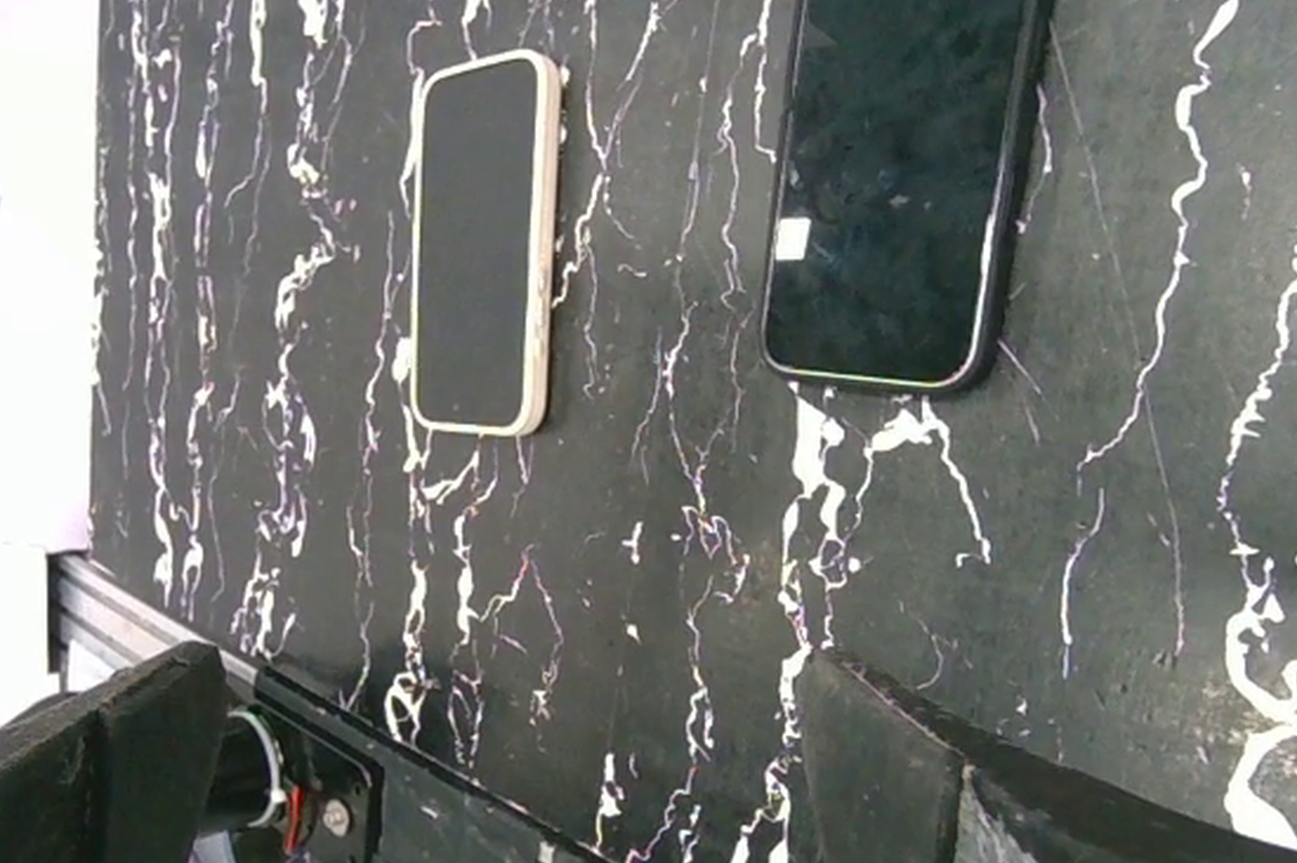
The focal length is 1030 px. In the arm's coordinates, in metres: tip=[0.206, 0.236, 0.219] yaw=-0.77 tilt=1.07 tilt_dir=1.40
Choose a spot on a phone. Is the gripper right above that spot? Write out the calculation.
Phone: at (909, 126)
Going straight down, the gripper lands at: (1030, 574)
Offset right in the image ≈ -0.031 m
Offset up in the image ≈ 0.130 m
Image right, in the arm's axes = (cos(yaw), sin(yaw)) = (cos(-0.77), sin(-0.77)) = (0.718, -0.696)
Image up, in the arm's axes = (-sin(yaw), cos(yaw)) = (0.696, 0.718)
Move = offset right × image right + offset up × image up = -0.031 × (0.718, -0.696) + 0.130 × (0.696, 0.718) = (0.068, 0.115) m
Goal = tip + move = (0.206, 0.236) + (0.068, 0.115) = (0.274, 0.351) m
Distance to move = √(0.068² + 0.115²) = 0.134 m
Lined up (within 0.02 m)? 0.134 ≥ 0.02, so no
